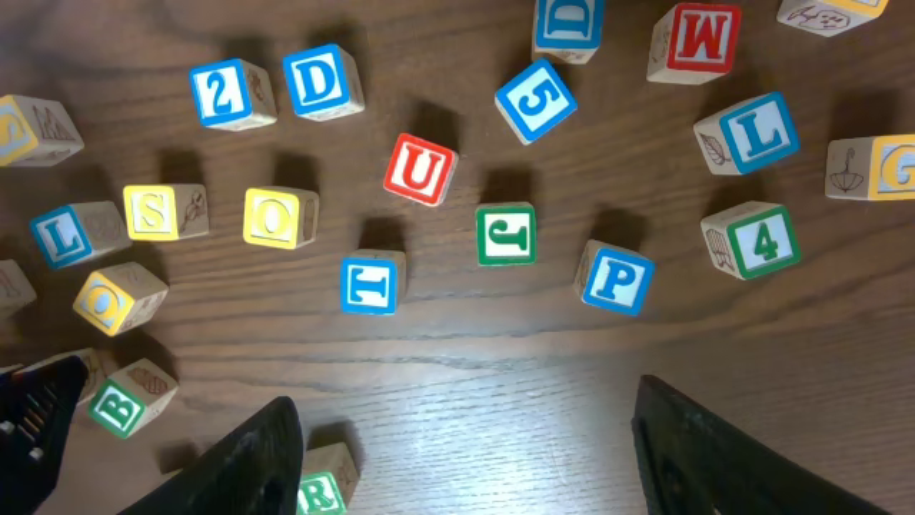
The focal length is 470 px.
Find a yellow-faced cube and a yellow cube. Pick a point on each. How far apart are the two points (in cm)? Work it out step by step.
Yellow-faced cube: pixel (280, 208), depth ≈ 24.7 cm
Yellow cube: pixel (163, 206), depth ≈ 25.3 cm
Difference across the image ≈ 6.7 cm
Depth difference = 25.3 − 24.7 = 0.6 cm
Distance = √(difference across the image² + depth difference²) = √(6.7² + 0.6²) = 6.7 cm
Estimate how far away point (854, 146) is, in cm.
22.5
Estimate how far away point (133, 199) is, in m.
0.25
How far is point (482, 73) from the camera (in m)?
0.25
